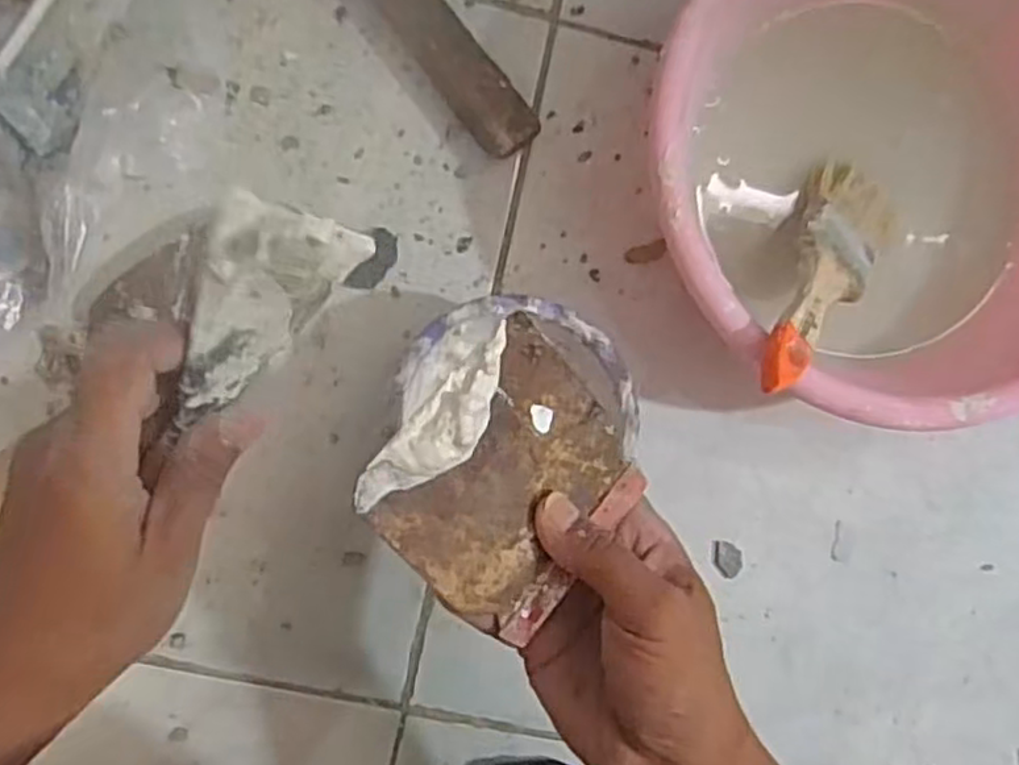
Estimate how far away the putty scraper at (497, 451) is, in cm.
34.2
